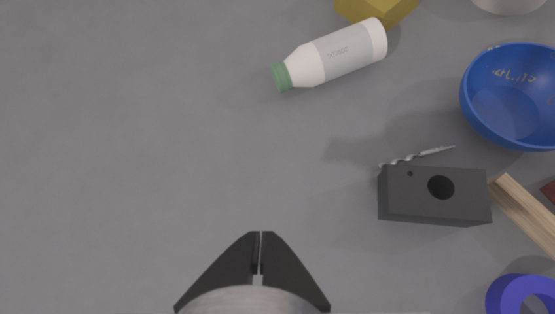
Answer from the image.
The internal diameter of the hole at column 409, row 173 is 4 mm.
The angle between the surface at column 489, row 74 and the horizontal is 46 degrees.
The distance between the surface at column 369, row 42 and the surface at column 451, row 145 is 123 mm.
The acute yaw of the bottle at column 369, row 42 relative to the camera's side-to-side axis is 21 degrees.
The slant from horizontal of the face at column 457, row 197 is 0 degrees.
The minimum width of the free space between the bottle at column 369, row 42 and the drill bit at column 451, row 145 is 98 mm.
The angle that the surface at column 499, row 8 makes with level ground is 87 degrees.
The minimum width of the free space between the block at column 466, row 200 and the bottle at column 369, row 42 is 106 mm.
